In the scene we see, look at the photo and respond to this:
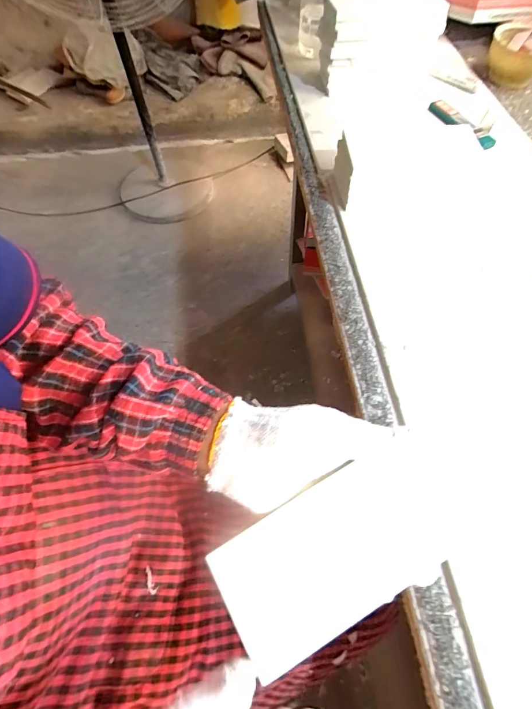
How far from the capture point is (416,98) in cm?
50.6

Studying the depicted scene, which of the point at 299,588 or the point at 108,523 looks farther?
the point at 108,523

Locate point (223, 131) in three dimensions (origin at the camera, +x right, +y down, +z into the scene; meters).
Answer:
(-0.243, -1.308, 2.037)

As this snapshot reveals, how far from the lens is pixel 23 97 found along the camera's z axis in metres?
1.995

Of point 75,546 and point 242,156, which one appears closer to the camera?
point 75,546

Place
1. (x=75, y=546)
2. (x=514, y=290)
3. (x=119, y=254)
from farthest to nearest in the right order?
(x=119, y=254) → (x=514, y=290) → (x=75, y=546)

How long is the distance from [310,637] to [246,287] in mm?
1258

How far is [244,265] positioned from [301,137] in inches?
38.88

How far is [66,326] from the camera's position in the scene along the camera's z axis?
0.260 m

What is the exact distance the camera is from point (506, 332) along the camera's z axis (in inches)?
12.95

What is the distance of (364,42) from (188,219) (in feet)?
3.807

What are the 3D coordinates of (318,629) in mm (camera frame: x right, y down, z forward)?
(31, 161, 205)

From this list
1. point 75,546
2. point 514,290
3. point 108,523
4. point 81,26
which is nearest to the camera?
point 75,546

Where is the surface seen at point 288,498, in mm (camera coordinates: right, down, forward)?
(16, 95, 230)

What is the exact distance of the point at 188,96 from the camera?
6.279 ft

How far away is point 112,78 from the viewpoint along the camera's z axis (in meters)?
1.879

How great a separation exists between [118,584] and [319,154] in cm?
53.2

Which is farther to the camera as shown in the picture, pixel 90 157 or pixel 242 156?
pixel 90 157

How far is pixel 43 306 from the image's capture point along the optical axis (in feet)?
0.825

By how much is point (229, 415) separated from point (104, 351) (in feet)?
0.341

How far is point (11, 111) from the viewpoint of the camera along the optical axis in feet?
6.820

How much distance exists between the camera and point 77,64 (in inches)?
78.14

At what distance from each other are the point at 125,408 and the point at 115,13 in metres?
1.471
